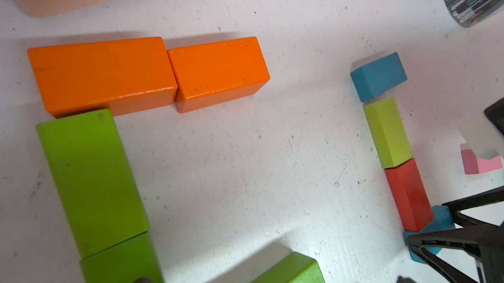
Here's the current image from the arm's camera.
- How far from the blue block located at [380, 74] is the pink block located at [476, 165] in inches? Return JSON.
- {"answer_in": 6.9}
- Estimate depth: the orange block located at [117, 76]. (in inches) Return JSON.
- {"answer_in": 4.9}
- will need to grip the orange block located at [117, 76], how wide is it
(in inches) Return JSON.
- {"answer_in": 1.2}
